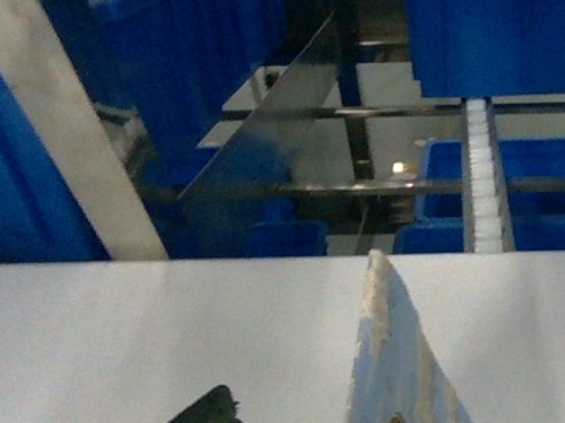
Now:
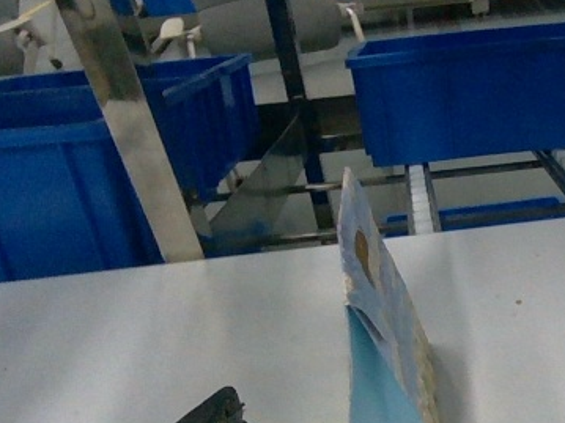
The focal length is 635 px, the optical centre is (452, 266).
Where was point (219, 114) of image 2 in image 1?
[228, 10]
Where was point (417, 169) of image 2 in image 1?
[478, 105]
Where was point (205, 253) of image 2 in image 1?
[167, 250]
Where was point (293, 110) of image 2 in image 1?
[327, 7]
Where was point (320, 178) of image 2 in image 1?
[356, 99]
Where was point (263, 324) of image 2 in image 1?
[236, 397]
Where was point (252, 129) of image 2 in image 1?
[276, 28]
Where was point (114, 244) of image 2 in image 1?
[51, 210]
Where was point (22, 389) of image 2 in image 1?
out of view
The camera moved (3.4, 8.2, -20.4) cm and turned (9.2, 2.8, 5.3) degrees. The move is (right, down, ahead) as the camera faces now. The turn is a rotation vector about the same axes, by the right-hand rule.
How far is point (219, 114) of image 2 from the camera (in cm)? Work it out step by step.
Same point in image 1: (228, 10)
Lens distortion: small
Corrected for the turn = (228, 10) rotated by (-9.2, -2.8, -5.3) degrees = (186, 141)
Disparity in x = 186 - 219 = -33 px
Pixels from centre = 186 - 452 = -266 px
Depth = (focal length * move right - pixels from centre * move ahead) / disparity = (635 * 3.4 - (-266) * (-20.4)) / (-33) = (2159 - 5426.4) / (-33) = -3267.4 / (-33) = 99.0 cm
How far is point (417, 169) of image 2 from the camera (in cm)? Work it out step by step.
Same point in image 1: (478, 105)
Lens distortion: small
Corrected for the turn = (478, 105) rotated by (-9.2, -2.8, -5.3) degrees = (437, 210)
Disparity in y = 210 - 169 = 41 px
Pixels from centre = 210 - 266 = -56 px
Depth = (focal length * move down - pixels from centre * move ahead) / disparity = (635 * 8.2 - (-56) * (-20.4)) / 41 = (5207 - 1142.4) / 41 = 4064.6 / 41 = 99.1 cm
